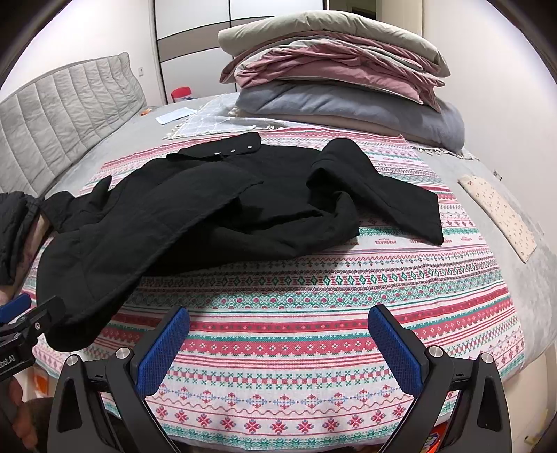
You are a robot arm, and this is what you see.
In terms of distance from the camera, by what margin does the point at (349, 151) exceed the point at (196, 297)? Roughly is fine. Reply in plain English. Answer: Around 13 centimetres, I think.
I'm checking: the point at (262, 117) further than 90 centimetres from the camera? Answer: No.
distance the point at (262, 117) and the point at (196, 297)
Roughly is fine. Reply in plain English. Answer: Looks like 65 centimetres.
Is the point at (303, 290) less than 64 centimetres out from the lens? Answer: Yes.
